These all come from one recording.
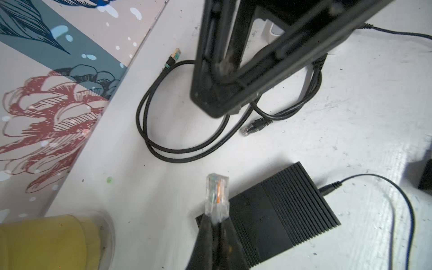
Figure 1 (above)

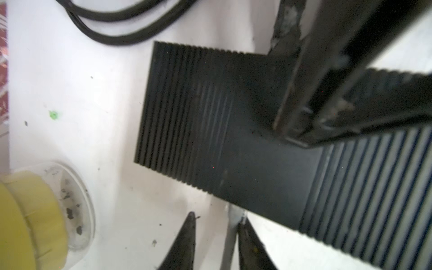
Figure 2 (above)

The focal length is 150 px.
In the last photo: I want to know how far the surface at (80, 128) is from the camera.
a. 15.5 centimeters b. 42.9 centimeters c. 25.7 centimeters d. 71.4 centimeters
a. 15.5 centimeters

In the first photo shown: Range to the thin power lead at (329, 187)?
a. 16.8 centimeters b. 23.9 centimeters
a. 16.8 centimeters

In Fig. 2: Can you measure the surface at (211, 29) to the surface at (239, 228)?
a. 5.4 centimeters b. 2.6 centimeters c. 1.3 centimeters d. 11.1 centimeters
d. 11.1 centimeters

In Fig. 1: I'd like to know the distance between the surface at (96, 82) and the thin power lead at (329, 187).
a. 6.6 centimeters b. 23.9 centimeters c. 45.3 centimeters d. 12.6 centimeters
c. 45.3 centimeters

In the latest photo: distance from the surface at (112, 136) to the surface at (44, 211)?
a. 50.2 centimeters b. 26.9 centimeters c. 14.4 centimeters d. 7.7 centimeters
d. 7.7 centimeters

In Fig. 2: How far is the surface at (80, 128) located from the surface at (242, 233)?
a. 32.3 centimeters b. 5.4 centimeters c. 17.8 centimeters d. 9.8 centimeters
c. 17.8 centimeters

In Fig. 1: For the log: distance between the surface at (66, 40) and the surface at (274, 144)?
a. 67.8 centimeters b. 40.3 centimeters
b. 40.3 centimeters

